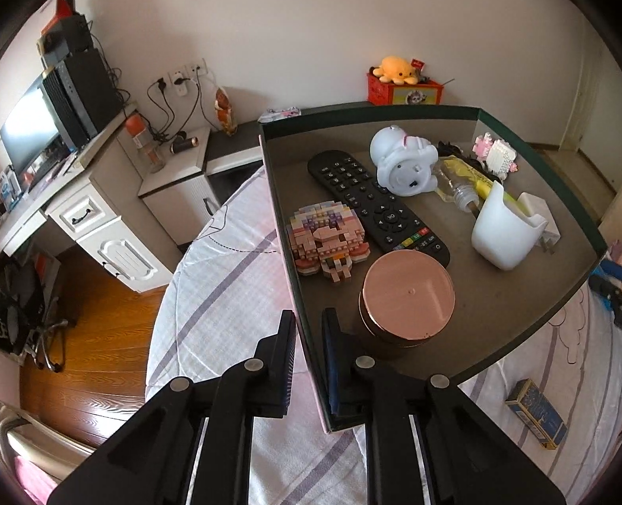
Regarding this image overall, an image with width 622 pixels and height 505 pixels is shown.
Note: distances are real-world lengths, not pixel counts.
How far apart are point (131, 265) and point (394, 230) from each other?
1056 mm

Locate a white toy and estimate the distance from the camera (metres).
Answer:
(406,164), 0.167 metres

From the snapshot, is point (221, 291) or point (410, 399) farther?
point (221, 291)

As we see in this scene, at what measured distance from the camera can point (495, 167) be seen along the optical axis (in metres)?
0.202

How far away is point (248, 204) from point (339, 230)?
10.2cm

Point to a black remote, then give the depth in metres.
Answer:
[375,208], 0.178 metres

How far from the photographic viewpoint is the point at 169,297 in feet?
0.567

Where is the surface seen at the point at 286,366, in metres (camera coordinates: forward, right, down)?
(0.080, -0.008, 0.041)

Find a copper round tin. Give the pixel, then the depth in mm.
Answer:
(408, 295), 99 mm

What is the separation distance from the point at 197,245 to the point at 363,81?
119.3 centimetres

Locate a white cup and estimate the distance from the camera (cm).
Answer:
(501, 232), 13.3 cm

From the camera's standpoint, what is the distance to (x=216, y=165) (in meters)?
0.822

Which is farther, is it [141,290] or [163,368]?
[141,290]

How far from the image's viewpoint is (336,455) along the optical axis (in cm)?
10.1

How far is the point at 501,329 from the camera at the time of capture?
12.7 cm

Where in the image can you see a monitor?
(26, 133)

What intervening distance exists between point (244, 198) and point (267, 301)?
0.363ft

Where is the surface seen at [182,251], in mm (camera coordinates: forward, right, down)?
(1080, -630, -4)

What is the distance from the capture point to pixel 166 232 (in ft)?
3.138

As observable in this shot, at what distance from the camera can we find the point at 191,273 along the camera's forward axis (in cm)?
18.1

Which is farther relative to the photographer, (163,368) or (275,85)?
(275,85)

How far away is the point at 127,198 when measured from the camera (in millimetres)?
683

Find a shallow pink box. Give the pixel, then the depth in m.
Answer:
(486, 304), 0.140 m
